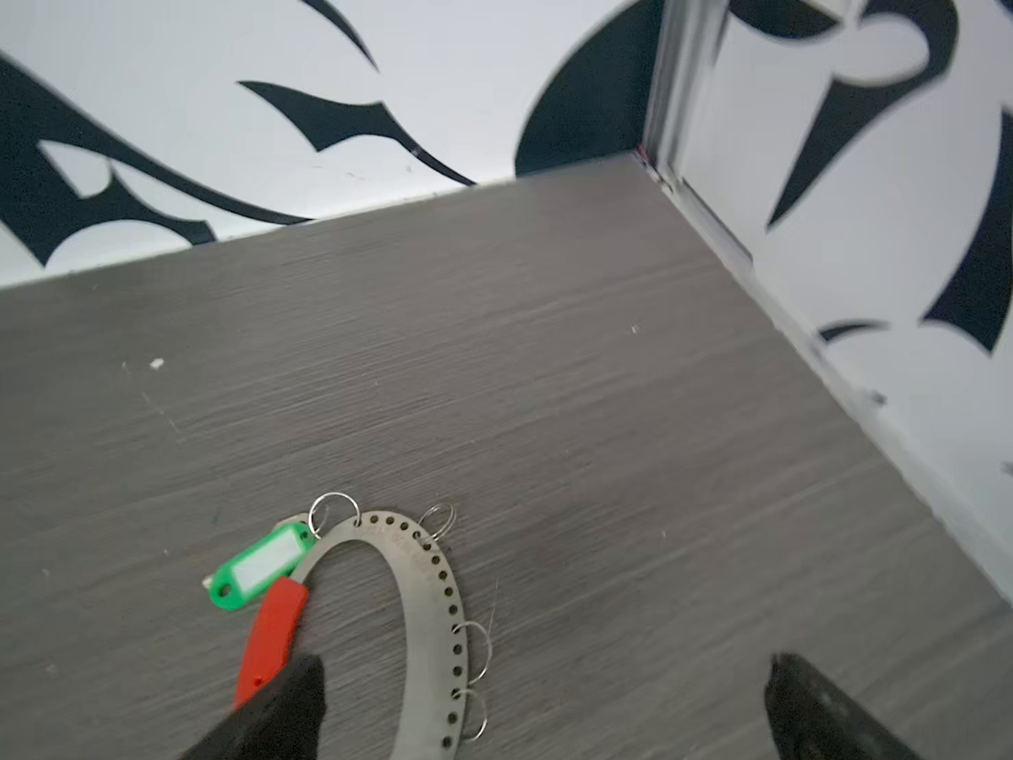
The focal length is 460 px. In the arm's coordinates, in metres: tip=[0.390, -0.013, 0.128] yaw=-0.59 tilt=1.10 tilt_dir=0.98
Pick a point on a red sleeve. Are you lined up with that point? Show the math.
Red sleeve: pixel (271, 640)
Spot straight below the gripper: (547, 728)
Offset right in the picture ≈ -0.120 m
Offset up in the picture ≈ 0.030 m
Picture right, in the arm's axes = (cos(yaw), sin(yaw)) = (cos(-0.59), sin(-0.59)) = (0.831, -0.556)
Picture up, in the arm's axes = (-sin(yaw), cos(yaw)) = (0.556, 0.831)
Move = offset right · picture right + offset up · picture up = -0.120 · (0.831, -0.556) + 0.030 · (0.556, 0.831) = (-0.083, 0.092) m
New position = tip + move = (0.390, -0.013) + (-0.083, 0.092) = (0.307, 0.079) m
Length of the move = √((-0.083)² + 0.092²) = 0.124 m
Lined up (within 0.02 m)? 0.124 ≥ 0.02, so no
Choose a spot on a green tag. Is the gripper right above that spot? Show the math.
Green tag: pixel (258, 565)
Spot straight below the gripper: (547, 728)
Offset right in the picture ≈ -0.140 m
Offset up in the picture ≈ 0.064 m
Picture right, in the arm's axes = (cos(yaw), sin(yaw)) = (cos(-0.59), sin(-0.59)) = (0.831, -0.556)
Picture up, in the arm's axes = (-sin(yaw), cos(yaw)) = (0.556, 0.831)
Move = offset right · picture right + offset up · picture up = -0.140 · (0.831, -0.556) + 0.064 · (0.556, 0.831) = (-0.081, 0.131) m
New position = tip + move = (0.390, -0.013) + (-0.081, 0.131) = (0.309, 0.118) m
Length of the move = √((-0.081)² + 0.131²) = 0.154 m
Lined up (within 0.02 m)? 0.154 ≥ 0.02, so no
